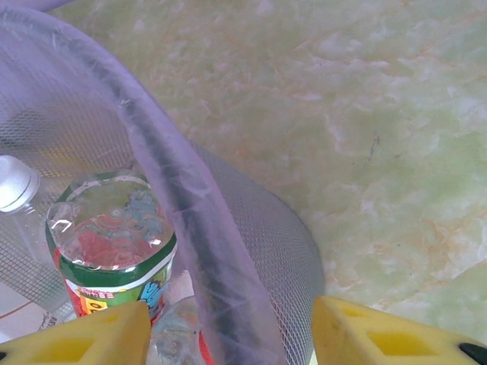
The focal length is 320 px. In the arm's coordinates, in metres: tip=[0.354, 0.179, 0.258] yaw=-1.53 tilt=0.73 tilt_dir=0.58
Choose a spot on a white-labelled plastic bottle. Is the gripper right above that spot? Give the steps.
White-labelled plastic bottle: pixel (7, 186)
Where the gripper would land: (336, 264)
Offset right in the image ~ -0.154 m
Offset up in the image ~ 0.057 m
Image right, in the arm's axes = (cos(yaw), sin(yaw)) = (cos(-1.53), sin(-1.53)) = (0.041, -0.999)
Image up, in the arm's axes = (-sin(yaw), cos(yaw)) = (0.999, 0.041)
Move = offset right * image right + offset up * image up = -0.154 * (0.041, -0.999) + 0.057 * (0.999, 0.041) = (0.051, 0.156) m
Target = tip + move = (0.354, 0.179) + (0.051, 0.156) = (0.405, 0.335) m
Distance to move = sqrt(0.051**2 + 0.156**2) = 0.164 m
Lined up (within 0.02 m)? 0.164 >= 0.02, so no
